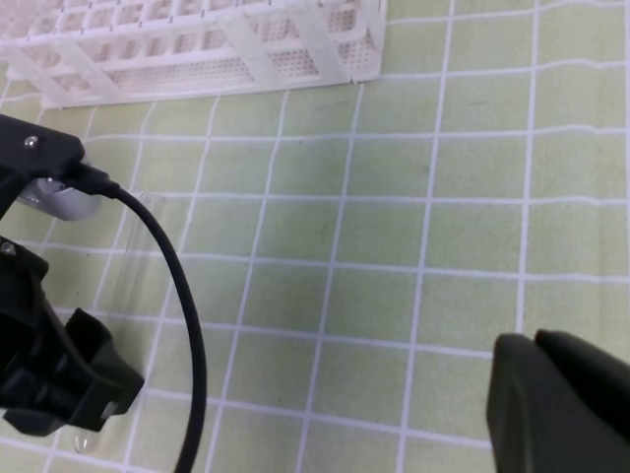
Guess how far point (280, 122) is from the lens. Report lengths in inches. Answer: The depth is 14.2 inches.
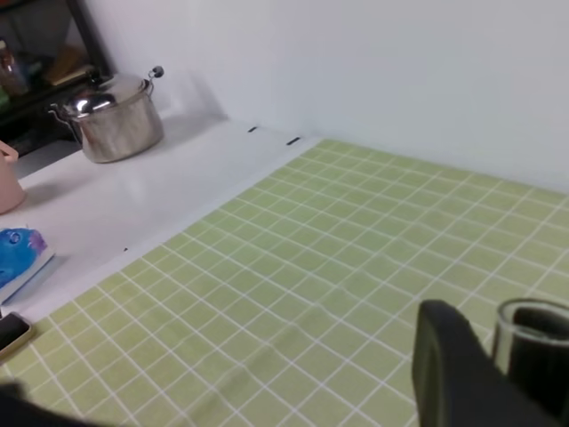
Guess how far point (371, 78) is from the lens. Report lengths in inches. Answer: The depth is 34.8 inches.
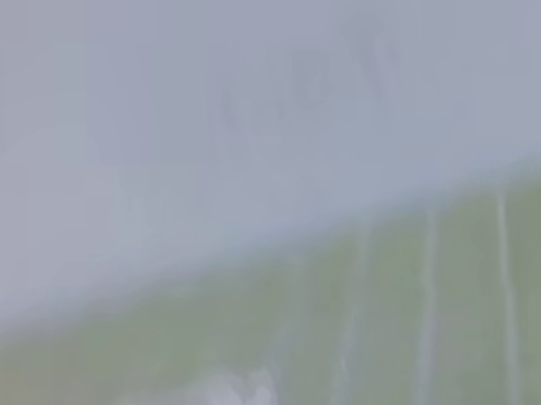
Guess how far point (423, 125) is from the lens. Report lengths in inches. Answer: The depth is 30.8 inches.
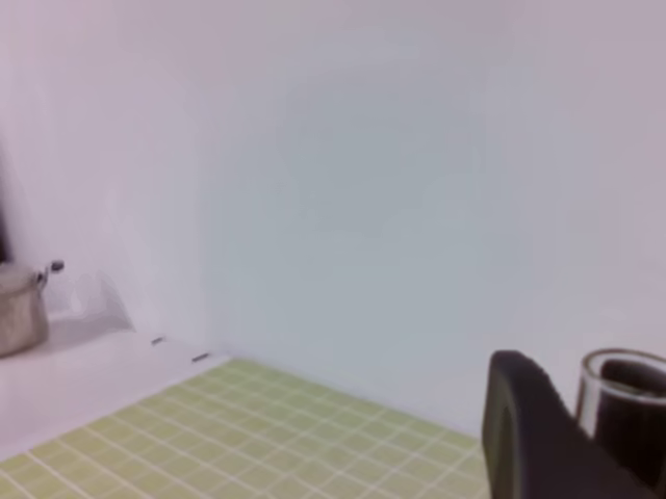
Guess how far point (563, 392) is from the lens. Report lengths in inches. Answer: The depth is 26.4 inches.
